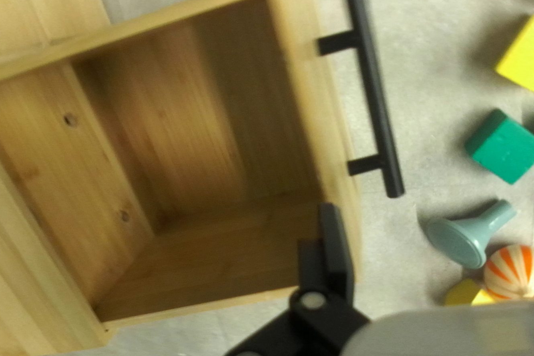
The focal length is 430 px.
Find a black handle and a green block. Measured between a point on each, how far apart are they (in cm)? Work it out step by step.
Black handle: pixel (376, 95), depth ~ 25.1 cm
Green block: pixel (506, 146), depth ~ 30.7 cm
Difference in the image plane ~ 10.4 cm
Depth difference = 30.7 - 25.1 = 5.6 cm
Total distance = sqrt(difference in the image plane**2 + depth difference**2) = sqrt(10.4**2 + 5.6**2) = 11.8 cm
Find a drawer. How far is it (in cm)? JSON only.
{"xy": [322, 143], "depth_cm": 20.4}
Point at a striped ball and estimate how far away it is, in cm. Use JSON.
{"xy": [520, 270], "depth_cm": 34.0}
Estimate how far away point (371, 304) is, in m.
0.422
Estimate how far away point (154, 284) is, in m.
0.288
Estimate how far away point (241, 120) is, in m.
0.341
